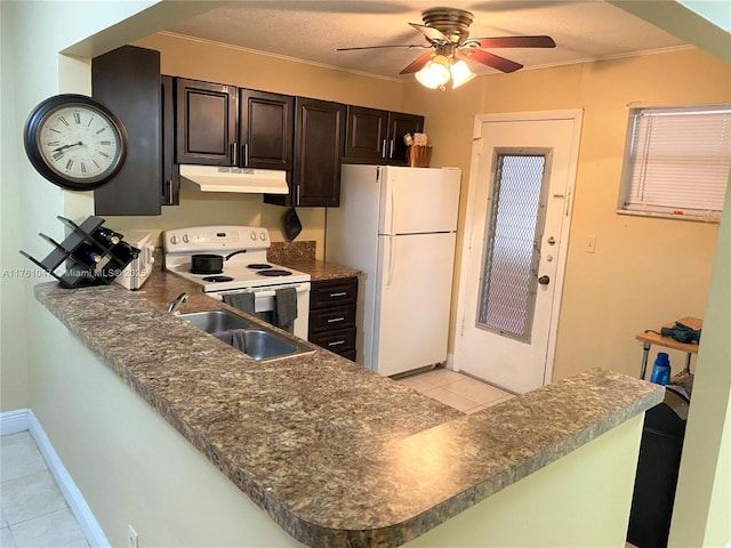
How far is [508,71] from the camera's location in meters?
2.90

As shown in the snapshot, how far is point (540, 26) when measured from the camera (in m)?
2.96

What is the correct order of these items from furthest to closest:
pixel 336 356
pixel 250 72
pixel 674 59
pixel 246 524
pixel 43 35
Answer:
pixel 250 72 → pixel 674 59 → pixel 43 35 → pixel 336 356 → pixel 246 524

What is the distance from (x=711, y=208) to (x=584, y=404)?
2.36 m

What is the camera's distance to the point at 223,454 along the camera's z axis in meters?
1.05

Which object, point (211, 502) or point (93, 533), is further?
point (93, 533)

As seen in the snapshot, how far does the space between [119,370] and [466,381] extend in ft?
11.1

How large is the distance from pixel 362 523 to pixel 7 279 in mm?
2999

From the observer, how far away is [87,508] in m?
2.31

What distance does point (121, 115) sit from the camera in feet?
8.53

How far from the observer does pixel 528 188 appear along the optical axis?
404 centimetres

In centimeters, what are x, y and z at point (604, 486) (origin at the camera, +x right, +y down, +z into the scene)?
(66, 59, 148)

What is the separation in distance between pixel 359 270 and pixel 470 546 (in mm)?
3196

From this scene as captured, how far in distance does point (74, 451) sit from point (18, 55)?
1.99 m

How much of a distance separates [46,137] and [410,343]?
298 centimetres

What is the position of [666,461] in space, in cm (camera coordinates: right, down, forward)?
(130, 81, 234)

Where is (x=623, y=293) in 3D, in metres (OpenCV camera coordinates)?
(1.69, 0.13, 3.55)

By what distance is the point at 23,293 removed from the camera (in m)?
3.08

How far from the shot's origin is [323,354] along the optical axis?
6.50 ft

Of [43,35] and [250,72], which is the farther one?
[250,72]

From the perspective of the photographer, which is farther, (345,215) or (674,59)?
(345,215)

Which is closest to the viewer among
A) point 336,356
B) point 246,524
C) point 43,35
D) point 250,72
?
point 246,524

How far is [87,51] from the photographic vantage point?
214 cm
